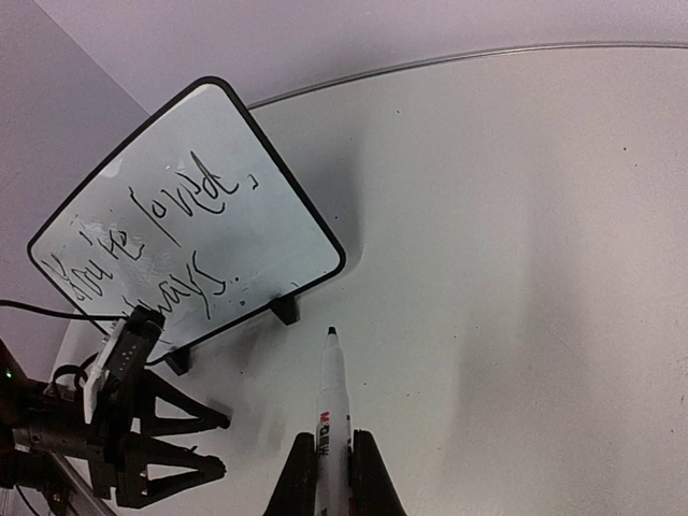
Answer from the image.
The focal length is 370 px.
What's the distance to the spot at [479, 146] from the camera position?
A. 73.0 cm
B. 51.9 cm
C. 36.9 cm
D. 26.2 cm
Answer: C
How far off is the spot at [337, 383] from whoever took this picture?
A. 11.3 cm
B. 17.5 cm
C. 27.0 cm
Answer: A
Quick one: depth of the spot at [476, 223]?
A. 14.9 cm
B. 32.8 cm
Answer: B
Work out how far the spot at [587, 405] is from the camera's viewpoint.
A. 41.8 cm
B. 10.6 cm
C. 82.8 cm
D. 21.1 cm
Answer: D
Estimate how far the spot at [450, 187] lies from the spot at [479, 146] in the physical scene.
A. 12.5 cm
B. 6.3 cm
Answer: B
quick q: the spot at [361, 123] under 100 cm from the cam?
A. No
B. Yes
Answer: B
